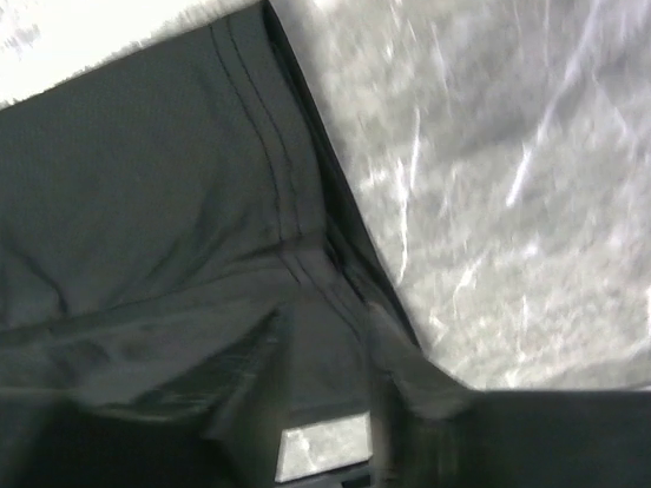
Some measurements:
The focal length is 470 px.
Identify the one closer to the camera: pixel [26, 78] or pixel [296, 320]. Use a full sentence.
Looking at pixel [26, 78] and pixel [296, 320], the camera sits closer to pixel [26, 78].
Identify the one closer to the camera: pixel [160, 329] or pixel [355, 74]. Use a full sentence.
Looking at pixel [160, 329] and pixel [355, 74], the camera sits closer to pixel [355, 74].
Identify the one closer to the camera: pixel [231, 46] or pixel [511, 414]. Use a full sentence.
Looking at pixel [231, 46] and pixel [511, 414], the camera sits closer to pixel [511, 414].
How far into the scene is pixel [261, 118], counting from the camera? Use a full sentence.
Seen from the camera, pixel [261, 118] lies at a depth of 180 mm.
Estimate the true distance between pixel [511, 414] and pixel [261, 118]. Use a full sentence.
Measured point to point, pixel [511, 414] and pixel [261, 118] are 164 mm apart.
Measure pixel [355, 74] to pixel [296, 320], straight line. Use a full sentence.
A straight line from pixel [355, 74] to pixel [296, 320] would be 121 mm long.
